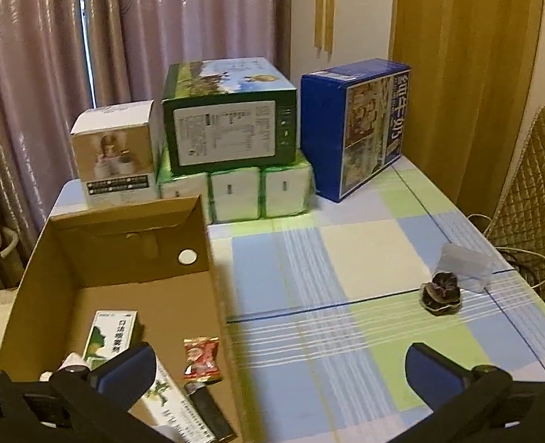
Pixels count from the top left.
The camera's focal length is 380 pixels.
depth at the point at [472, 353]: 42.6 centimetres
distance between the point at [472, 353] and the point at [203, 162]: 48.4 centimetres
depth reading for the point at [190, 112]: 54.8 centimetres
